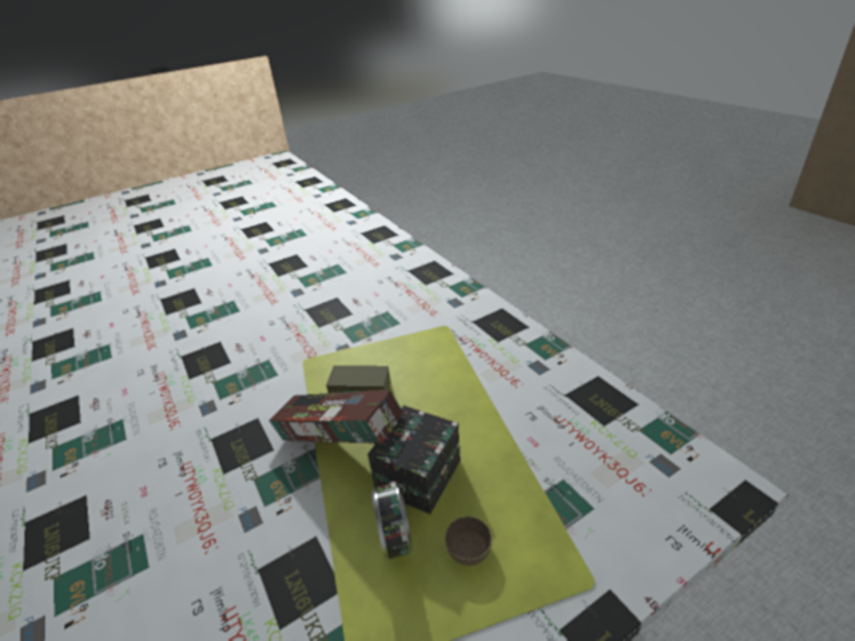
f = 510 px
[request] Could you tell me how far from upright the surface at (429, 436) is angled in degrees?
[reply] 90°
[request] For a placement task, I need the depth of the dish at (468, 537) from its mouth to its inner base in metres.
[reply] 0.023 m
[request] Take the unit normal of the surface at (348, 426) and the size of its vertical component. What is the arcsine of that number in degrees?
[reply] 2°
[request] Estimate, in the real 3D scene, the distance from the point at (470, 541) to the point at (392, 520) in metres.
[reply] 0.118 m
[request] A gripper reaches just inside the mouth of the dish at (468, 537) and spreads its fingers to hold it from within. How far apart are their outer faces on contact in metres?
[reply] 0.055 m
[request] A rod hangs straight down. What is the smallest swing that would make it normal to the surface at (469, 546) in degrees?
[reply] 0°
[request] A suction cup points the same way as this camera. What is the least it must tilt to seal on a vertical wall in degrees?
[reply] 36°
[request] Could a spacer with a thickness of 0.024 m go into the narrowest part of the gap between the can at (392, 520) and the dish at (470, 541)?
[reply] yes
